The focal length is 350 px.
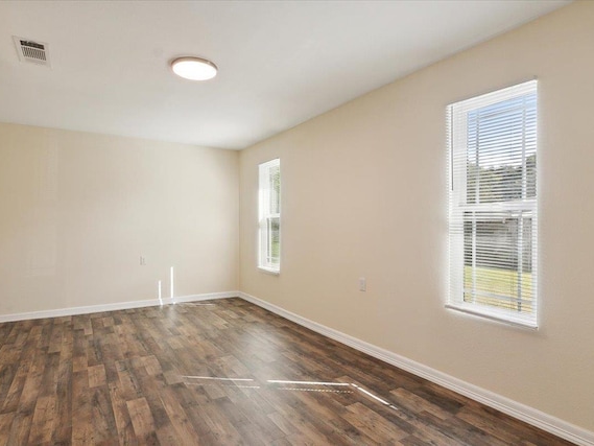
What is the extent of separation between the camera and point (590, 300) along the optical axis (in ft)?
6.43

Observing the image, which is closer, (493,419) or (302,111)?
(493,419)

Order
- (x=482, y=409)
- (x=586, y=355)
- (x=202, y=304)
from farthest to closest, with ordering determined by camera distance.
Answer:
(x=202, y=304), (x=482, y=409), (x=586, y=355)

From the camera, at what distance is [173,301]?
5388mm

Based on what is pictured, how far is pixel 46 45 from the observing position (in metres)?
2.42

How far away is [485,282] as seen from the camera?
2460 mm

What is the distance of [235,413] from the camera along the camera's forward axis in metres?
2.28

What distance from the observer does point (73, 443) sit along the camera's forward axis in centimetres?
193

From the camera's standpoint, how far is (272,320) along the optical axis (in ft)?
14.9

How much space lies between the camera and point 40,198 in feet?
14.7

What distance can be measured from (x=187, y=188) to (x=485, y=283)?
176 inches

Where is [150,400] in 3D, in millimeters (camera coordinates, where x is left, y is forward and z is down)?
(1033, 2421, 1252)

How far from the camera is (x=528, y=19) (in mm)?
2183

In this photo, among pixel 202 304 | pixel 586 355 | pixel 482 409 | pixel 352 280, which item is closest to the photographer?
pixel 586 355

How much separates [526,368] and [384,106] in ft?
7.55

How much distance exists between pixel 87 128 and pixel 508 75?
4.83 m

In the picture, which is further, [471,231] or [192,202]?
[192,202]

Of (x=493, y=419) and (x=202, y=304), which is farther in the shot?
(x=202, y=304)

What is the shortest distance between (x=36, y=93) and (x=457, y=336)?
4350 mm

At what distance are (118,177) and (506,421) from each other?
204 inches

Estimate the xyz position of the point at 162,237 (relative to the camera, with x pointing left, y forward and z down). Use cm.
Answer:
(210, 534, 23)

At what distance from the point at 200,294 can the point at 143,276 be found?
37.3 inches

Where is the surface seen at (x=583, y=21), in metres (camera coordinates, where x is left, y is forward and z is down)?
(-1.61, 2.00, -1.14)
